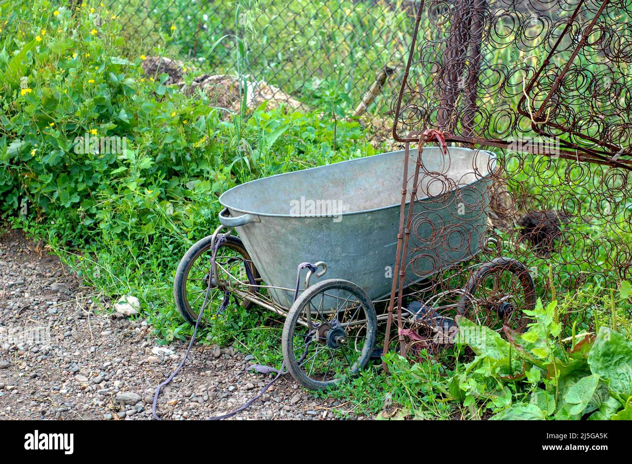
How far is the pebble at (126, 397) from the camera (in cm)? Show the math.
Endpoints: (115, 397), (142, 399)
Actual span ≈ 11.7 cm
Apparent span = √((142 - 115)² + (399 - 397)²) = 27 px
Focal length ≈ 580 px
Distance = focal length · actual span / apparent span = 580 · 11.7 / 27 = 251.3 cm
